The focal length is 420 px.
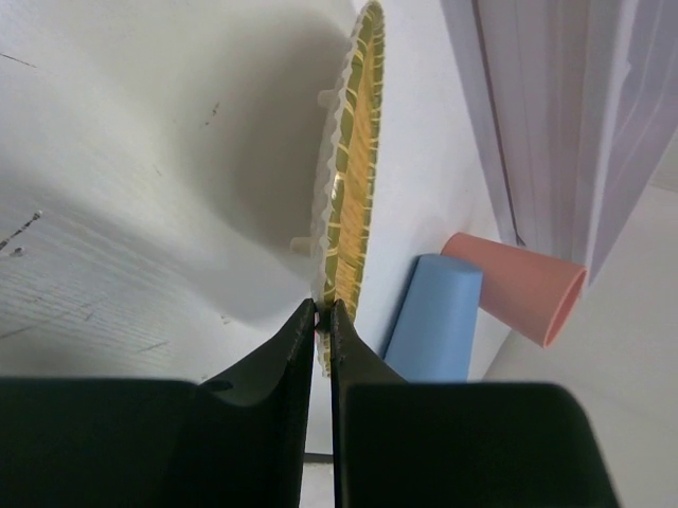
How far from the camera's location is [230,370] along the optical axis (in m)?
0.086

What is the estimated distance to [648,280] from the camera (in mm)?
808

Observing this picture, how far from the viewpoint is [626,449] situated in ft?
2.358

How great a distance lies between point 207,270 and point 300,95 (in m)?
0.107

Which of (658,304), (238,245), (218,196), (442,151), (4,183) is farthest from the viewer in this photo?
(658,304)

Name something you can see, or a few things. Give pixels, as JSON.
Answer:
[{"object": "woven tan plate", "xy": [350, 180]}]

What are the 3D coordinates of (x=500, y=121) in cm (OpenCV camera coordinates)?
(15.7, -13.3, 40.2)

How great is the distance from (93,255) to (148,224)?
0.087 ft

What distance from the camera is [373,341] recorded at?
1.336ft

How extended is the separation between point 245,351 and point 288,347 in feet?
0.623

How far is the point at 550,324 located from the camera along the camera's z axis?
366 millimetres

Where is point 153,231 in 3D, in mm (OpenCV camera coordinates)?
(-87, -12, 194)

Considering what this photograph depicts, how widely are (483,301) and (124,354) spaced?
0.328 m

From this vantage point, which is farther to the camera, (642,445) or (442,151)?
(642,445)

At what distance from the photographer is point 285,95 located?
0.218 meters

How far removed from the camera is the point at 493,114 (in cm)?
40.2

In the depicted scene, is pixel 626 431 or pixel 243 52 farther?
pixel 626 431

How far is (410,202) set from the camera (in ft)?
1.160
